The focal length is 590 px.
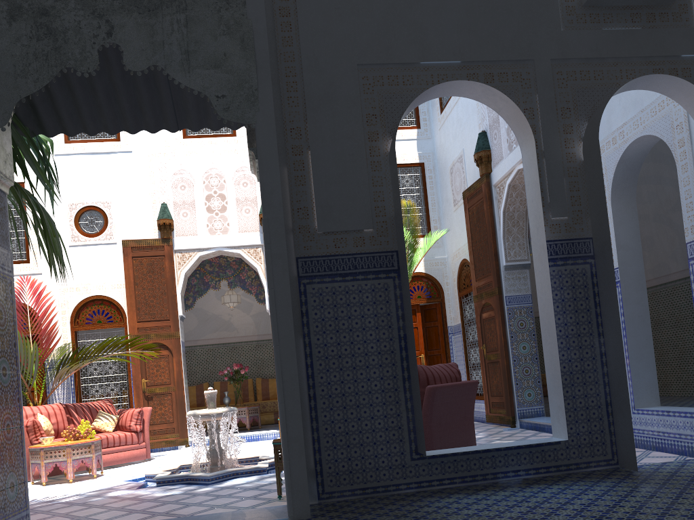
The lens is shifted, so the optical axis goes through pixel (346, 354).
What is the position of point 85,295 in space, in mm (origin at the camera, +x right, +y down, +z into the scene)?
(-3090, -689, 7022)

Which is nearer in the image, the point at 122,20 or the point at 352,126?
the point at 122,20

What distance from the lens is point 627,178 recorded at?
12.8ft

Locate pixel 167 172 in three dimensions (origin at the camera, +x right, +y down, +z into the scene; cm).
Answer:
(-219, -220, 722)

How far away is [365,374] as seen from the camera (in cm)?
269

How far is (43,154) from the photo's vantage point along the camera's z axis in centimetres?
324

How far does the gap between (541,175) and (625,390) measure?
109cm

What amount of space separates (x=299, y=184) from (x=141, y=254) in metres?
4.88

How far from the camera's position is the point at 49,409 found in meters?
5.78

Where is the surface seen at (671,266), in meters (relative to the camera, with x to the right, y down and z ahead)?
(3.71, -1.00, 6.78)

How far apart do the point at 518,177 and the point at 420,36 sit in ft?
9.52

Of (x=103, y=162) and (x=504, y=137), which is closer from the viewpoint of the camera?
(x=504, y=137)

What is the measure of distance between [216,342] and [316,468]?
711 cm

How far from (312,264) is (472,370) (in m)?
4.67

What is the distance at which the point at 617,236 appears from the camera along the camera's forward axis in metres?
3.91

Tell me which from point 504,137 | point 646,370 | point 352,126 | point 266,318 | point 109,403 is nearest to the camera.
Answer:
point 352,126

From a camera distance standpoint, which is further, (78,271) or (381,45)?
(78,271)

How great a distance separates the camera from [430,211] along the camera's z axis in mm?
7587

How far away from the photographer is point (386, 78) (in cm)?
279

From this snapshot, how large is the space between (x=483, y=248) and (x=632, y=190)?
7.07 ft

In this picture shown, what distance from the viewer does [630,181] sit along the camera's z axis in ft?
12.8

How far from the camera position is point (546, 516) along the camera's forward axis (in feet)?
6.68

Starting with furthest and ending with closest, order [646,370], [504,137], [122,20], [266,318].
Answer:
[266,318]
[504,137]
[646,370]
[122,20]
